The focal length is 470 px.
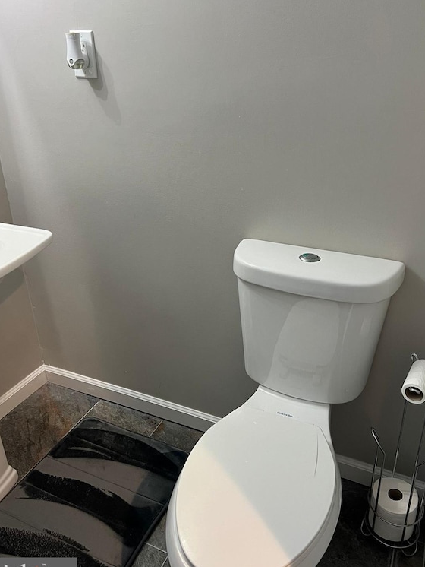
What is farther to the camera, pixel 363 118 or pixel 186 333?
pixel 186 333

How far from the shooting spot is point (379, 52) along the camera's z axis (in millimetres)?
1054

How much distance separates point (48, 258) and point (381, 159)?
1.22 m

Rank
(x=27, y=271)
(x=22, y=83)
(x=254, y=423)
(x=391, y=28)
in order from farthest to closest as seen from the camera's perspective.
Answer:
(x=27, y=271)
(x=22, y=83)
(x=254, y=423)
(x=391, y=28)

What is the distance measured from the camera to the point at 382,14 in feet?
3.34

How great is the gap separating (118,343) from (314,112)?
1.10m

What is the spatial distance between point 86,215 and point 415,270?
1055 millimetres

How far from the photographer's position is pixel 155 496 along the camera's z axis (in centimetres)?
155

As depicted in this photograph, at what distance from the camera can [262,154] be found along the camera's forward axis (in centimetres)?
126

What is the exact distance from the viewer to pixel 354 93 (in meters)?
1.11

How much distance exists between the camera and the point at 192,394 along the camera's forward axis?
175 cm

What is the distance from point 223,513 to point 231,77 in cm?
104

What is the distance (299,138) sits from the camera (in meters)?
1.21

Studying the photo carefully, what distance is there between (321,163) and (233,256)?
0.37 m

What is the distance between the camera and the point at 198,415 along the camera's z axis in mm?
1771

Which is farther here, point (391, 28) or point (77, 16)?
point (77, 16)

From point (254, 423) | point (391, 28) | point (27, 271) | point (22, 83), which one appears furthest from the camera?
point (27, 271)

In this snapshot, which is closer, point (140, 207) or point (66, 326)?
point (140, 207)

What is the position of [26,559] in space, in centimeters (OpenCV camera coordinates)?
(-52, 78, 135)

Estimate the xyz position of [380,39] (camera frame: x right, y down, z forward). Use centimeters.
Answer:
(38, -55, 104)

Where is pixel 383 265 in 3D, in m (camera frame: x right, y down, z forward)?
(0.44, -0.05, 1.20)

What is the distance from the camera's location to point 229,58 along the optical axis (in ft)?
3.93

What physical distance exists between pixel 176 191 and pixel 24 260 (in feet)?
1.59
